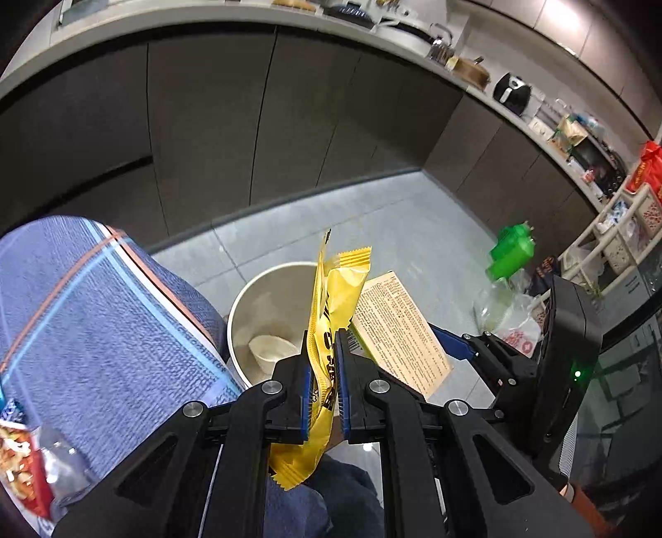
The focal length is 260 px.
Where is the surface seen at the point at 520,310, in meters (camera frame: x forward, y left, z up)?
(0.914, -0.900, -0.147)

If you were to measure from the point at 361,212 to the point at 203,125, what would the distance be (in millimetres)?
842

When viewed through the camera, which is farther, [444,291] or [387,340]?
[444,291]

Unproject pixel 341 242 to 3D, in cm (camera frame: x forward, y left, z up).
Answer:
(105.5, -7.0, 15.0)

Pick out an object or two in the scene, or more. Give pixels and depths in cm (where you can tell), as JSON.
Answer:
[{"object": "green-capped bottle", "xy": [511, 252], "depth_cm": 108.9}, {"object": "grey tiled floor", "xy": [414, 231], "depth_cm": 124.5}, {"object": "counter", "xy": [82, 323]}, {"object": "crinkled yellow foil snack wrapper", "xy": [331, 331], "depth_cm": 11.4}, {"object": "flat beige printed cardboard box", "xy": [397, 327], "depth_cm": 18.8}, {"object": "round white plastic waste bin", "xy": [253, 298], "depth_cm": 31.0}]

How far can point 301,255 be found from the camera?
3.155 feet

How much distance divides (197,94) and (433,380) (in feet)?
2.417

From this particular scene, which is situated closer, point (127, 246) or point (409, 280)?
point (127, 246)

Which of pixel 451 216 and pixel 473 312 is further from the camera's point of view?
pixel 451 216

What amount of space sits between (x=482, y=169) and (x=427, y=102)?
598mm

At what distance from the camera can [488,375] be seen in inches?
6.34

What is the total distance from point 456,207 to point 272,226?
1.289 meters

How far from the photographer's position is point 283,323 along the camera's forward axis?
0.429 meters

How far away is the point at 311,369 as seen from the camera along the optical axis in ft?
0.315

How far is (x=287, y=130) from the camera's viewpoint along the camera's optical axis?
0.754 m

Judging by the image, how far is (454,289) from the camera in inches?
43.31

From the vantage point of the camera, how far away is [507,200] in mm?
1266

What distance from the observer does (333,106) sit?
0.774 meters
